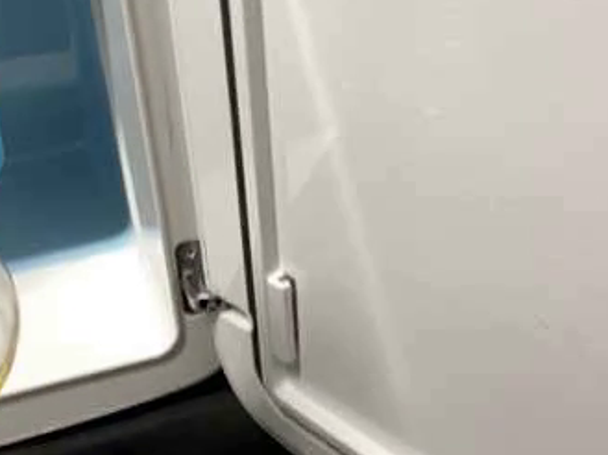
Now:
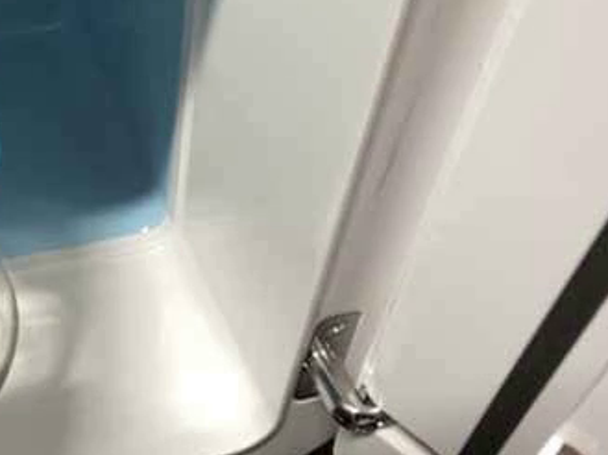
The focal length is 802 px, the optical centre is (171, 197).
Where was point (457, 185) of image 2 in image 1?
[198, 140]
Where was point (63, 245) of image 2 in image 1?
[69, 263]
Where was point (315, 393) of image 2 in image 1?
[195, 306]
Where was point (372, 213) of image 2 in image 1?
[176, 171]
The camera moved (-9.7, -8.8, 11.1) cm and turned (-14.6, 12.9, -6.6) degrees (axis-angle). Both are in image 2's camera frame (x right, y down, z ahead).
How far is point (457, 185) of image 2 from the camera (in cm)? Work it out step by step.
Same point in image 1: (198, 140)
Lens distortion: small
Corrected for the turn = (198, 140) rotated by (14.6, -12.9, 6.6) degrees = (31, -84)
Parallax in x = 31 - 457 = -426 px
Pixels from centre = 31 - 171 = -140 px
Depth = (focal length * move right - pixels from centre * move ahead) / parallax = (802 * (-9.7) - (-140) * 11.1) / (-426) = (-7779.4 - (-1554)) / (-426) = -6225.4 / (-426) = 14.6 cm
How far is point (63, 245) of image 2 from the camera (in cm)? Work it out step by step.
Same point in image 1: (69, 263)
Lens distortion: small
Corrected for the turn = (69, 263) rotated by (14.6, -12.9, 6.6) degrees = (-122, 30)
Parallax in y = 30 - 245 = -215 px
Pixels from centre = 30 - 197 = -167 px
Depth = (focal length * move down - pixels from centre * move ahead) / parallax = (802 * (-8.8) - (-167) * 11.1) / (-215) = (-7057.6 - (-1853.7)) / (-215) = -5203.9 / (-215) = 24.2 cm
